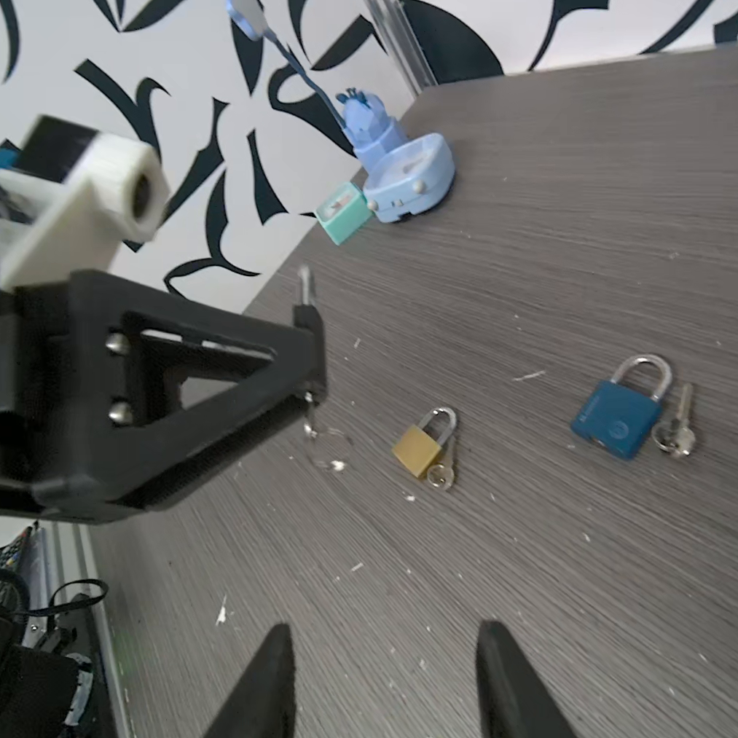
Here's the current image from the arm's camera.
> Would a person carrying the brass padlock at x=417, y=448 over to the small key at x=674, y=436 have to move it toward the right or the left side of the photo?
Right.
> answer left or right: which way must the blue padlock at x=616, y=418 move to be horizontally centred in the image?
Left.
